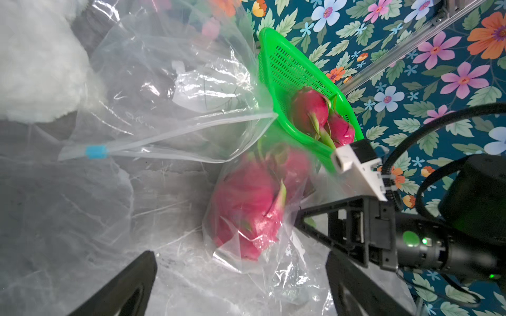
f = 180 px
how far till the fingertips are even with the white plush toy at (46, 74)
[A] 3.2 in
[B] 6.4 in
A
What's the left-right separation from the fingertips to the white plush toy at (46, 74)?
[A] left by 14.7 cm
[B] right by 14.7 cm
A
